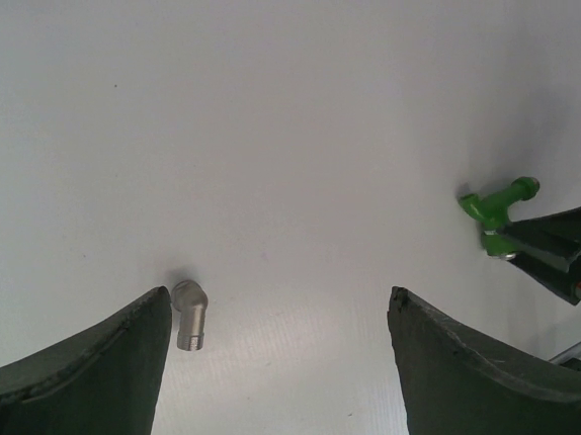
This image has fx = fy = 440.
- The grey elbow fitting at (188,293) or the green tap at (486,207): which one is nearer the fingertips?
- The grey elbow fitting.
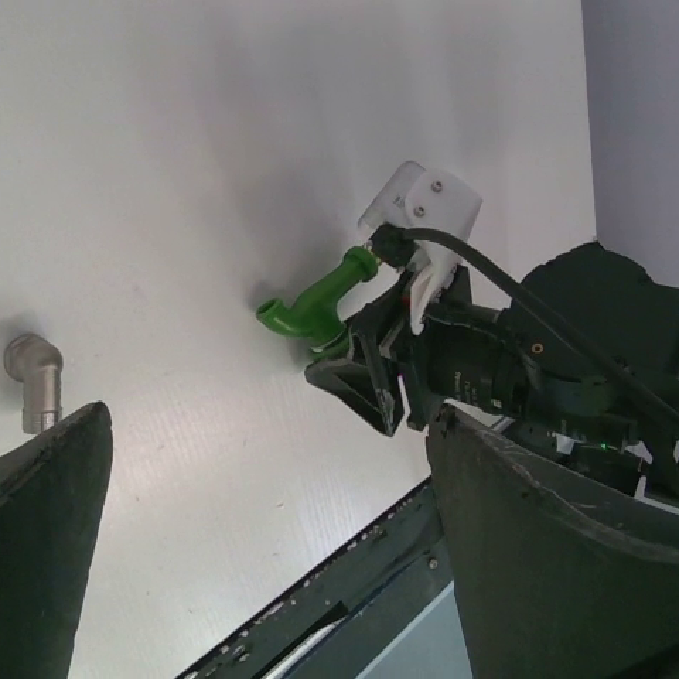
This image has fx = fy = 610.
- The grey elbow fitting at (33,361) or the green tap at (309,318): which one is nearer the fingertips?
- The grey elbow fitting.
